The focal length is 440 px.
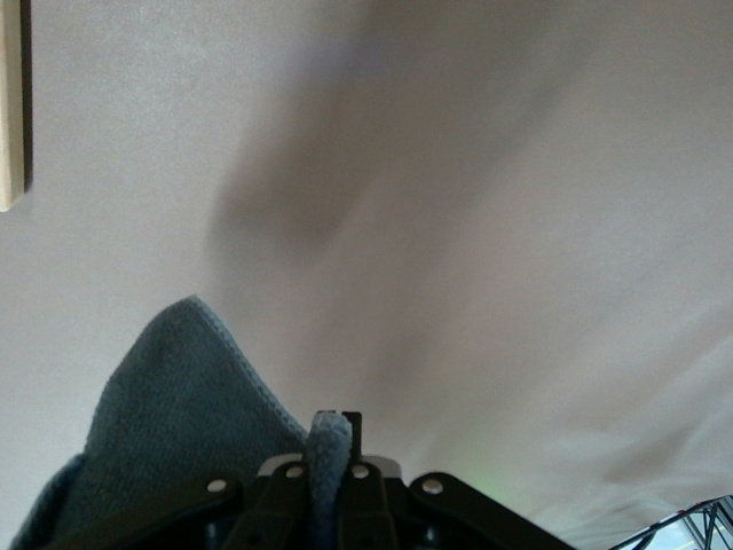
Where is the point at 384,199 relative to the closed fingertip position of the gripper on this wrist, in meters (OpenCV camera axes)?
(0.019, -0.105, 0.095)

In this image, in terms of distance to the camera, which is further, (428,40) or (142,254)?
(142,254)

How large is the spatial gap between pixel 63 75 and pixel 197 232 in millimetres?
96

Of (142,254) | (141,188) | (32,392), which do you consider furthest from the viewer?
(32,392)

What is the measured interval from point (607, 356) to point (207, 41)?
0.378 m

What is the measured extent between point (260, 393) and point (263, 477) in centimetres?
5.1

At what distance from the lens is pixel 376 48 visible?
0.208 meters

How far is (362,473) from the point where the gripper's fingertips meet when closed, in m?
0.049

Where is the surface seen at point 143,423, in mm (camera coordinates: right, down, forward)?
(-78, 51, 152)

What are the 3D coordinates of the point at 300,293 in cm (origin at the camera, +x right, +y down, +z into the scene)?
(-4.6, 1.1, 29.5)

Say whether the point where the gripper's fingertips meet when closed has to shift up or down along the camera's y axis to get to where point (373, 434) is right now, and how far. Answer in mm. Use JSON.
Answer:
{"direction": "down", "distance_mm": 88}

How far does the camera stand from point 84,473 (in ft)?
0.466

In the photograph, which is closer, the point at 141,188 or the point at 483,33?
the point at 483,33

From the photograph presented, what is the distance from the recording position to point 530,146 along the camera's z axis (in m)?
0.249

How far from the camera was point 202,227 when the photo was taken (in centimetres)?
25.5

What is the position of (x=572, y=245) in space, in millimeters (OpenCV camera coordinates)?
(137, -21, 299)

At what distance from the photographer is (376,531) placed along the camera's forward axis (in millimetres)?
88

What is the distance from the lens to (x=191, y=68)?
20.3 cm

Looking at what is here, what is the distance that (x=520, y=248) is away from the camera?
0.966ft

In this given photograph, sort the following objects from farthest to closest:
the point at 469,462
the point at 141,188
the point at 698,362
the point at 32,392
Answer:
the point at 469,462, the point at 698,362, the point at 32,392, the point at 141,188

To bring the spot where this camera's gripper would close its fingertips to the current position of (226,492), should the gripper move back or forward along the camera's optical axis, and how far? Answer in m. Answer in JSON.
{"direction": "back", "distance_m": 0.057}

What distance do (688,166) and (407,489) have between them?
0.273 m

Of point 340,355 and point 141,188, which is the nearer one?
point 141,188

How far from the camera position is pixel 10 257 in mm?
252

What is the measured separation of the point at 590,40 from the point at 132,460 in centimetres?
26.7

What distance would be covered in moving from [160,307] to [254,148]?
0.130 m

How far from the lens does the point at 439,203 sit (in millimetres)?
265
